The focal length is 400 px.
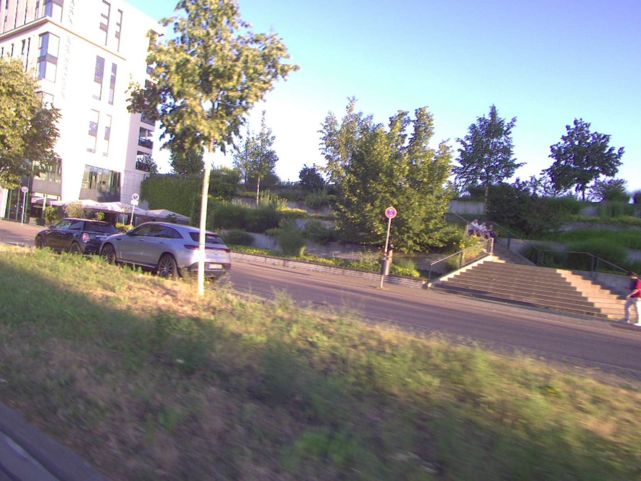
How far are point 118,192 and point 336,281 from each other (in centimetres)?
4408

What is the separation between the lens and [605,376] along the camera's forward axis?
6239 mm

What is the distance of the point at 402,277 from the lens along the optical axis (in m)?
18.0

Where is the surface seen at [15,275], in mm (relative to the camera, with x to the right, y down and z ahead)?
(-6328, 703, 8025)

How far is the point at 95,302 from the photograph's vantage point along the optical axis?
21.5 feet

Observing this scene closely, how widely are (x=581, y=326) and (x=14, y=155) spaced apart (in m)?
18.6

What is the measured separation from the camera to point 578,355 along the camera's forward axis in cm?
802

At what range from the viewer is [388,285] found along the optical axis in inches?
691

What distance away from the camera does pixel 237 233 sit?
970 inches

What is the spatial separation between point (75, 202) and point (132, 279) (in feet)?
102

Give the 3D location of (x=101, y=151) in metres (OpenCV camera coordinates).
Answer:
(-24.74, -9.70, 44.45)

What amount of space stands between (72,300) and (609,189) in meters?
30.6

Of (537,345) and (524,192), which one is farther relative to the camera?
(524,192)

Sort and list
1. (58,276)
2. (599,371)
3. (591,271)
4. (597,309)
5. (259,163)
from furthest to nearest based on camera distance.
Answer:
(259,163) → (591,271) → (597,309) → (58,276) → (599,371)

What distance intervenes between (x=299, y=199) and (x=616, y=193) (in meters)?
21.1

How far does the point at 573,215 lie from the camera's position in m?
24.9

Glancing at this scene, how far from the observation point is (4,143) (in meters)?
12.7

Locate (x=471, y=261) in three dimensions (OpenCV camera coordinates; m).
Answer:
(7.26, 0.99, 19.20)

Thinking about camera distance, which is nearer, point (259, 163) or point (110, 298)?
point (110, 298)

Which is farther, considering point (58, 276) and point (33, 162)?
point (33, 162)

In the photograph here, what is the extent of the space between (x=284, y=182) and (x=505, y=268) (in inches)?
921

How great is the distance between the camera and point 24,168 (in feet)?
43.9

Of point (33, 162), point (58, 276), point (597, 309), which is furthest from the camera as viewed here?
point (597, 309)
